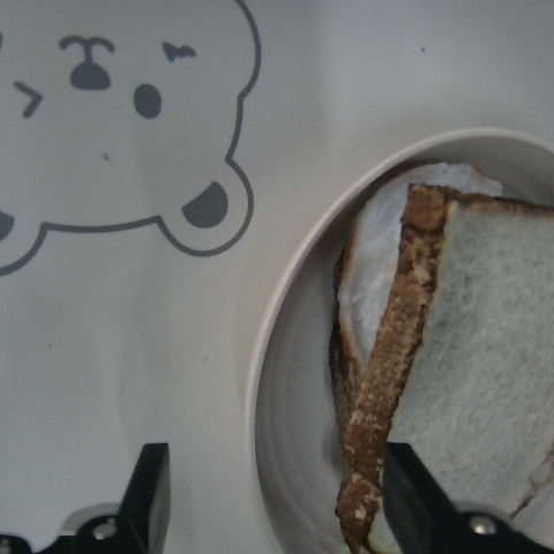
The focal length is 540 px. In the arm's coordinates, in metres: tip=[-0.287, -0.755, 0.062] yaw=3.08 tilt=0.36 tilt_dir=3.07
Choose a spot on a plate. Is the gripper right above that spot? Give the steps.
Plate: at (294, 450)
Where the gripper would land: (221, 415)
Gap right in the image ≈ 0.032 m
Gap up in the image ≈ -0.021 m
Image right, in the arm's axes = (cos(yaw), sin(yaw)) = (cos(3.08), sin(3.08)) = (-0.998, 0.062)
Image up, in the arm's axes = (-sin(yaw), cos(yaw)) = (-0.062, -0.998)
Move = gap right * image right + gap up * image up = 0.032 * (-0.998, 0.062) + (-0.021) * (-0.062, -0.998) = (-0.031, 0.023) m
Goal = tip + move = (-0.287, -0.755) + (-0.031, 0.023) = (-0.318, -0.732) m
Length of the move = sqrt((-0.031)^2 + 0.023^2) = 0.039 m
Lined up (within 0.02 m)? 0.039 >= 0.02, so no
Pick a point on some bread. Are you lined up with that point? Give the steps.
Bread: at (487, 334)
Where the gripper would land: (221, 415)
Gap right in the image ≈ 0.081 m
Gap up in the image ≈ 0.033 m
Image right, in the arm's axes = (cos(yaw), sin(yaw)) = (cos(3.08), sin(3.08)) = (-0.998, 0.062)
Image up, in the arm's axes = (-sin(yaw), cos(yaw)) = (-0.062, -0.998)
Move = gap right * image right + gap up * image up = 0.081 * (-0.998, 0.062) + 0.033 * (-0.062, -0.998) = (-0.083, -0.028) m
Goal = tip + move = (-0.287, -0.755) + (-0.083, -0.028) = (-0.370, -0.783) m
Length of the move = sqrt((-0.083)^2 + (-0.028)^2) = 0.088 m
Lined up (within 0.02 m)? 0.088 >= 0.02, so no
